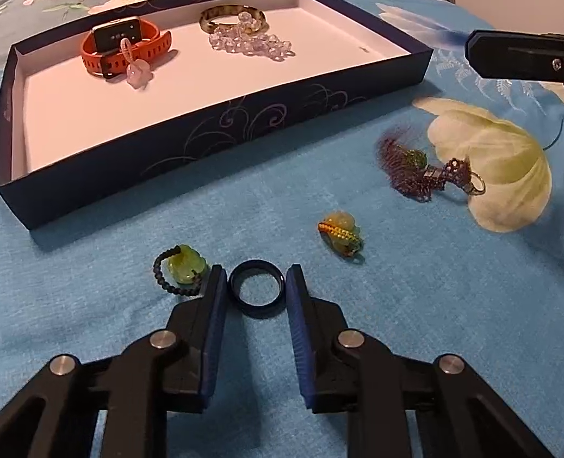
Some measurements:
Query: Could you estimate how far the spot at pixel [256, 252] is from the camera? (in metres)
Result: 0.141 metres
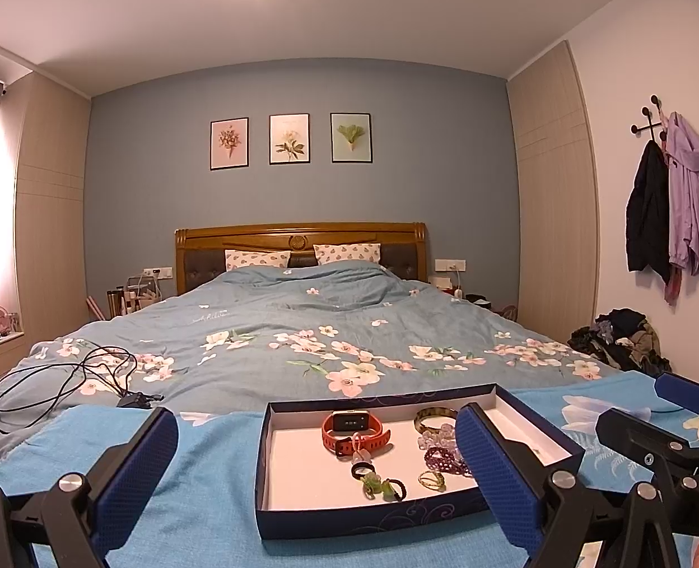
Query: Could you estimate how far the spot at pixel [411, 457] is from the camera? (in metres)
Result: 0.311 metres
